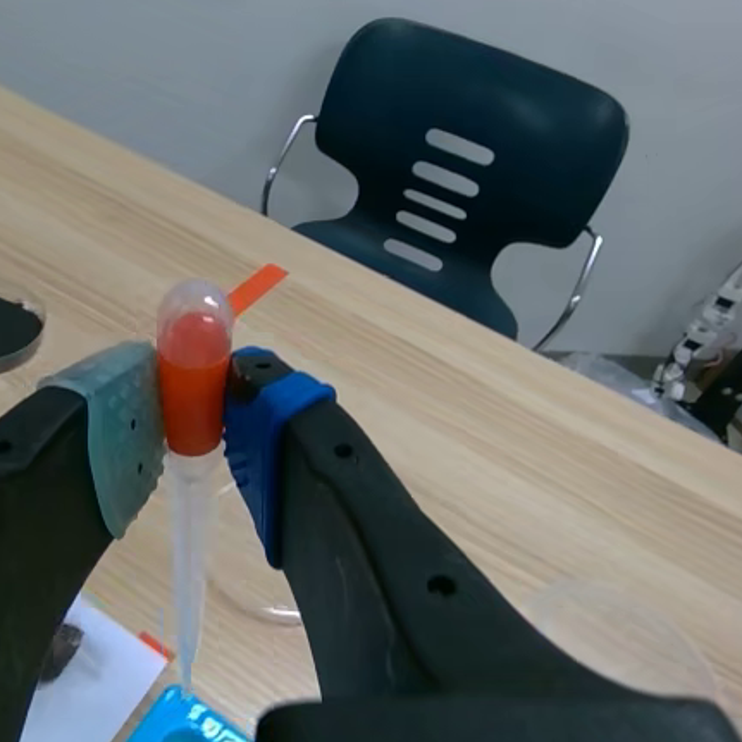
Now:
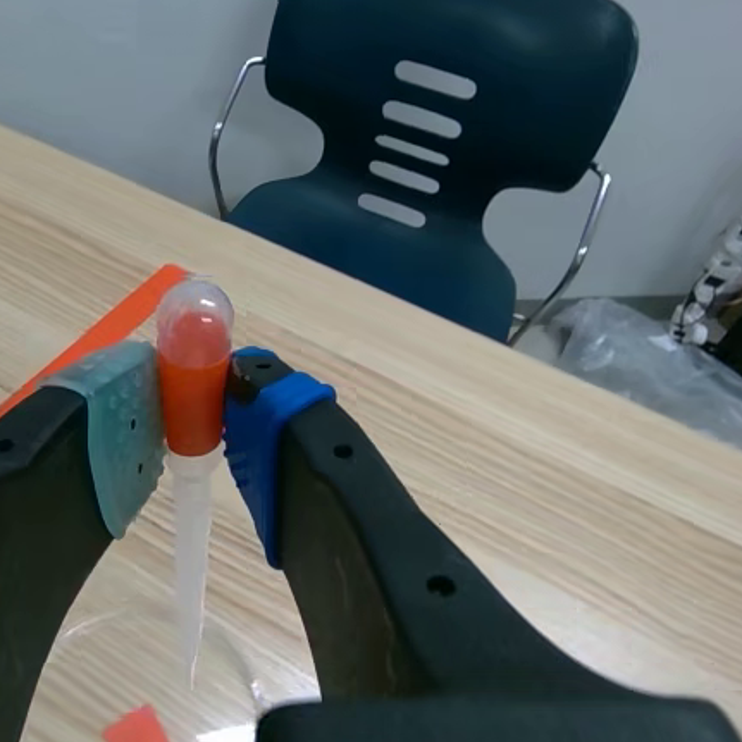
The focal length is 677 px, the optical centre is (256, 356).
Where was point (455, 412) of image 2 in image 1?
[479, 382]
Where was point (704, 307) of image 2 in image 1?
[682, 367]
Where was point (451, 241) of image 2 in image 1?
[464, 285]
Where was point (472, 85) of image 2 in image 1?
[491, 153]
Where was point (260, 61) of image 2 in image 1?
[313, 118]
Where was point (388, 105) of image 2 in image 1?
[417, 165]
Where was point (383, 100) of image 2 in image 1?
[413, 160]
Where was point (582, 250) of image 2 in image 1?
[575, 298]
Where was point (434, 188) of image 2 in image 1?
[451, 238]
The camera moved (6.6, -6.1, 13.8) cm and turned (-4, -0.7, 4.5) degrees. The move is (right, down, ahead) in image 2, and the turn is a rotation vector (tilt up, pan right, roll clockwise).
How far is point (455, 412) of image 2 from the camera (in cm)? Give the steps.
Match in image 1: (479, 382)
Lens distortion: small
Without the rotation = (479, 382) rotated by (4, 0.7, -4.5) degrees = (488, 317)
Disparity in y = 317 − 412 = -95 px
Pixels from centre = 317 − 356 = -39 px
Depth = (focal length × move down − pixels from centre × move ahead) / disparity = (677 × (-6.1) − (-39) × 13.8) / (-95) = (-4129.7 − (-538.2)) / (-95) = -3591.5 / (-95) = 37.8 cm
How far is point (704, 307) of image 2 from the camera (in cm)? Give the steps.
Match in image 1: (682, 367)
Lens distortion: too large to triangulate
Depth by eye ≈ 156.6 cm
